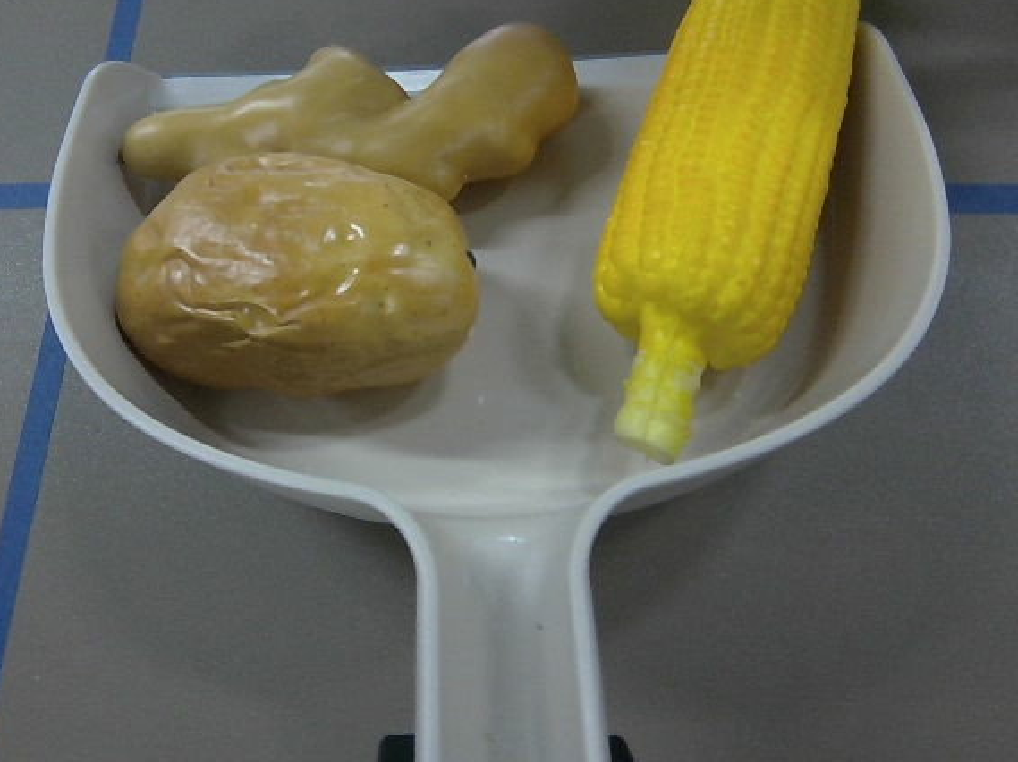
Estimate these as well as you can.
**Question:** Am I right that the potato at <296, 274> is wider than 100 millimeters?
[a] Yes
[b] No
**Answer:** b

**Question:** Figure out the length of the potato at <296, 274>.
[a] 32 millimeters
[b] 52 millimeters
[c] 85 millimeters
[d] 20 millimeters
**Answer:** c

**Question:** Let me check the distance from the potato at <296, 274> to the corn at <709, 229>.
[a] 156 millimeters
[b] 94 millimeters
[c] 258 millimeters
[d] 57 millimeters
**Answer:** b

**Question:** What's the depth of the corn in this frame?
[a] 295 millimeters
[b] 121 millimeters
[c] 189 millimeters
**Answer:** c

